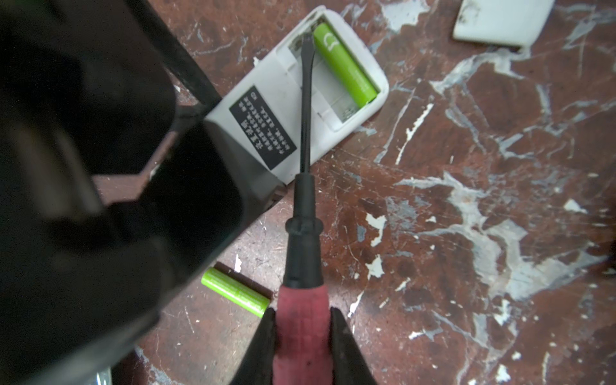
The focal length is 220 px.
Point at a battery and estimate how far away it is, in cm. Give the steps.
Position in the image: (343, 66)
Edge pixels: (315, 28), (369, 101)
Size in the image = √((369 - 315)² + (101 - 28)²) = 91 px
Physical size ≈ 4.2 cm
Distance = focal length × physical size / size in the image = 220 × 4.2 / 91 = 10.2 cm
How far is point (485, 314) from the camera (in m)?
0.113
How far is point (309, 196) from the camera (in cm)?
8.9
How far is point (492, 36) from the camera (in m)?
0.098
